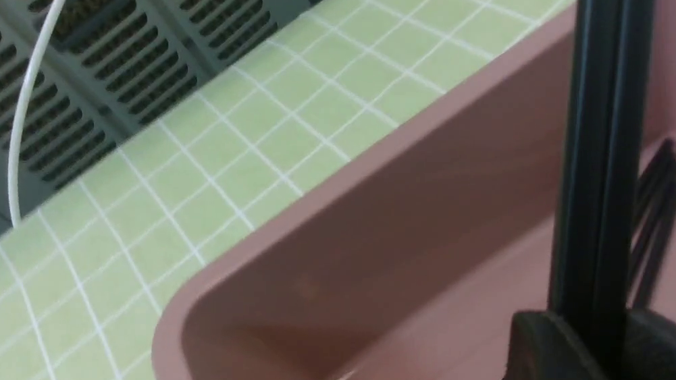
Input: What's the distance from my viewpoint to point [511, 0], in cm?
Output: 38.7cm
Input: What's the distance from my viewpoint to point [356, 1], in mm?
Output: 452mm
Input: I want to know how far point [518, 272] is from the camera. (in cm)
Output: 27.7cm
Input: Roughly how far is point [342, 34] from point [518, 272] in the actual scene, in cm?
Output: 23.0cm
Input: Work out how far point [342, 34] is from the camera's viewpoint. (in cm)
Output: 43.6cm
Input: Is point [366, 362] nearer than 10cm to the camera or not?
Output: no
